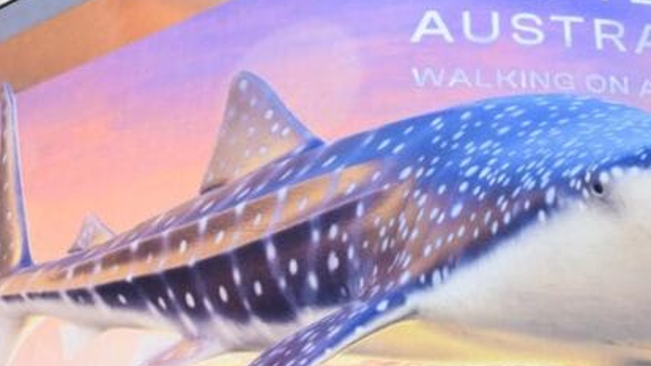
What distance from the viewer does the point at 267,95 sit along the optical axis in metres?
26.3

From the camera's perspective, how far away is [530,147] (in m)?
22.3

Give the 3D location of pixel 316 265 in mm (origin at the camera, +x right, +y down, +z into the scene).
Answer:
(-165, 1472, 23660)

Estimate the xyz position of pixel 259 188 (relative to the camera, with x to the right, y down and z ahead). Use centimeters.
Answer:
(-124, 11, 2509)

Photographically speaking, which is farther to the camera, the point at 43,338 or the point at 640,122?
the point at 43,338

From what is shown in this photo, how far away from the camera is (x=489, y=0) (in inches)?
1008

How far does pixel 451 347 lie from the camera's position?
22.2 metres

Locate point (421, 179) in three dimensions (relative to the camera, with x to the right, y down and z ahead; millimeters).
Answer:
(1669, -67, 23064)

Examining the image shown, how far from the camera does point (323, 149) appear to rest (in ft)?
81.5

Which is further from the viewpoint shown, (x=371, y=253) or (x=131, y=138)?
(x=131, y=138)

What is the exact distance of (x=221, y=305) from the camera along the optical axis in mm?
24691

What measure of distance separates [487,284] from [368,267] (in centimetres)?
233

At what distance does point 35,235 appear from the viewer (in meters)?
28.8

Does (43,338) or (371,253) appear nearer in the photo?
(371,253)

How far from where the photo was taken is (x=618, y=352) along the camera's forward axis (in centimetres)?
2187

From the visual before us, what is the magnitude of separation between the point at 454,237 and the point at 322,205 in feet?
9.49

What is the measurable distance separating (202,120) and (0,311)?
6022mm

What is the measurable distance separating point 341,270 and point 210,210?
3523 millimetres

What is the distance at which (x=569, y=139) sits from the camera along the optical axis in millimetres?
22217

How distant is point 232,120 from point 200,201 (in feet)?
5.90

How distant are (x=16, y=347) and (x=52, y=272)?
1.78 metres
